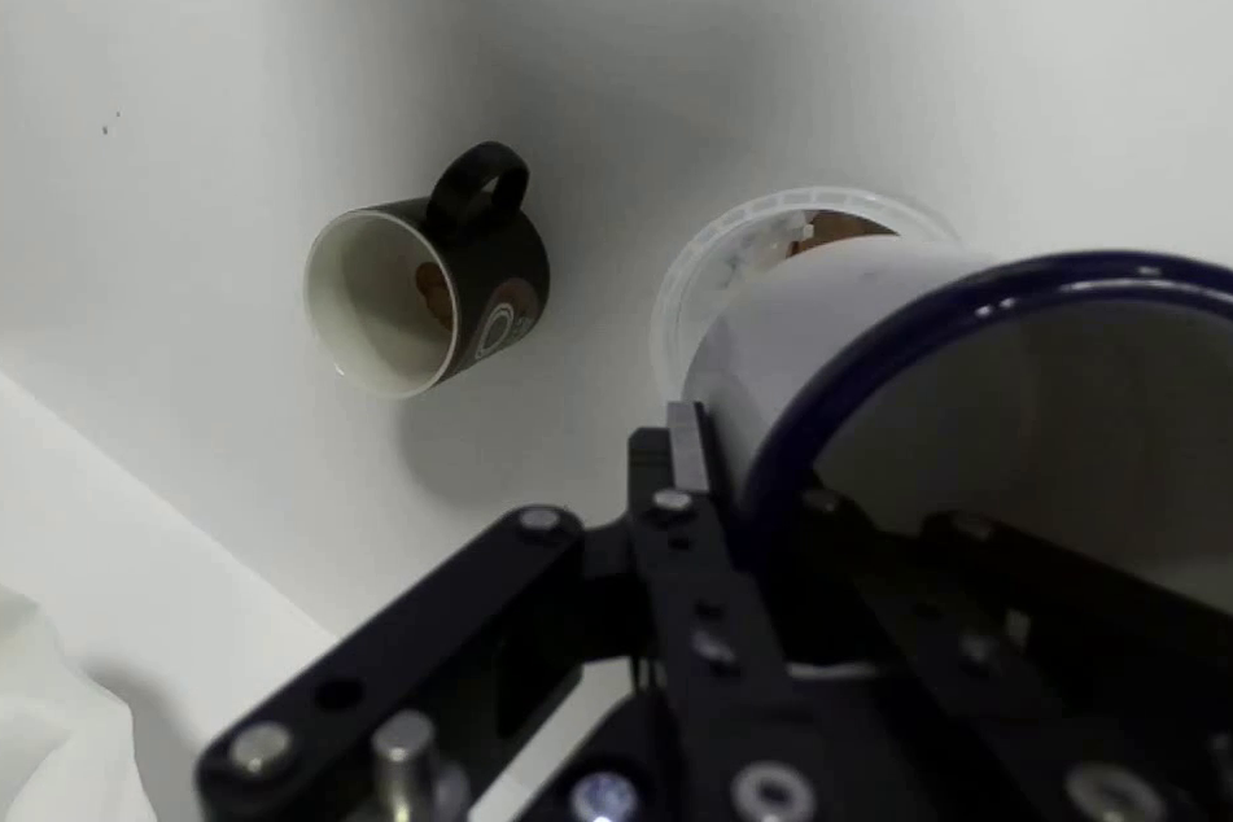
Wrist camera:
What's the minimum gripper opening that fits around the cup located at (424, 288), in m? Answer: 0.081 m
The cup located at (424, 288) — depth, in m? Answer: 0.492 m
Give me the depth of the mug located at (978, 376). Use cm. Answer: 19.5 cm
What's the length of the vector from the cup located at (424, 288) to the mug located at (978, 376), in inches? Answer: 13.3 in
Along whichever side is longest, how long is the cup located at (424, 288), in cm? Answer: 12.1 cm
